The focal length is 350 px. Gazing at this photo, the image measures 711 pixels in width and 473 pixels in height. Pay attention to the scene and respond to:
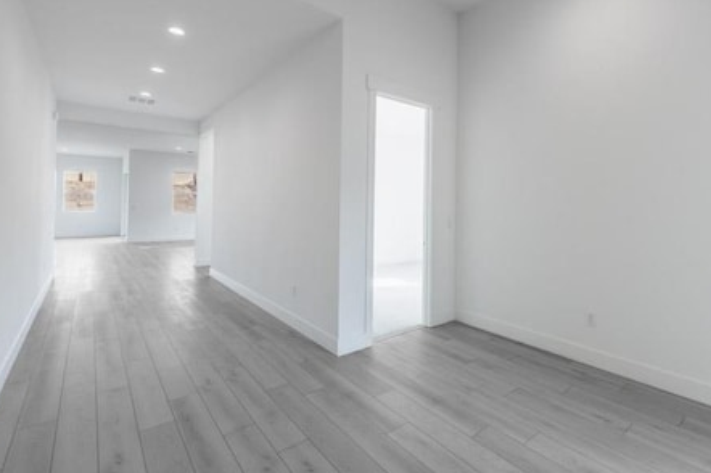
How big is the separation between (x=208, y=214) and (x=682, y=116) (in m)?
7.20

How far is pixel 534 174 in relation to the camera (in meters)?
2.90

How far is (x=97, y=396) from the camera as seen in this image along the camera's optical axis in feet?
9.06

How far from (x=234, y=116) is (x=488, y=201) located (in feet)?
13.3

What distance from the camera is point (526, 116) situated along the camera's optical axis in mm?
2915

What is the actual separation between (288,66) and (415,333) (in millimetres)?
3084

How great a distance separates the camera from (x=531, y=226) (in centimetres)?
298

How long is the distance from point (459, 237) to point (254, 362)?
2241mm

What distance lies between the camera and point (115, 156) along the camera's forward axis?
13482 millimetres

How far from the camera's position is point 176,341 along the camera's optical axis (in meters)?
3.64

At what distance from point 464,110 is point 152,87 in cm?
450

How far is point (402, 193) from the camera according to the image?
25.5 ft

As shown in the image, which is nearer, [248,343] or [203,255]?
[248,343]

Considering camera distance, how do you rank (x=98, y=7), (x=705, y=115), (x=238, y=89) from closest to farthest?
1. (x=705, y=115)
2. (x=98, y=7)
3. (x=238, y=89)

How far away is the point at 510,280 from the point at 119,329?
3.85m

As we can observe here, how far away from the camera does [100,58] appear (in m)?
4.45

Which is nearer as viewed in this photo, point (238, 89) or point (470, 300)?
point (470, 300)

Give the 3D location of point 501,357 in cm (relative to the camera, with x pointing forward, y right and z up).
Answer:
(291, 126, -100)

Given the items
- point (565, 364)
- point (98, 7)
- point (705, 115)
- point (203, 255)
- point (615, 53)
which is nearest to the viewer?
point (705, 115)

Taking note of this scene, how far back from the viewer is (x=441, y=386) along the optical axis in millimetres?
2545

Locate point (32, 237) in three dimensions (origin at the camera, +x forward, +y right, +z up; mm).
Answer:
(4607, -3406, 64)

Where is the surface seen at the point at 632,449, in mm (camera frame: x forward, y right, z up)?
(1753, 1483, -1116)

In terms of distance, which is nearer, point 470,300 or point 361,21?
point 361,21
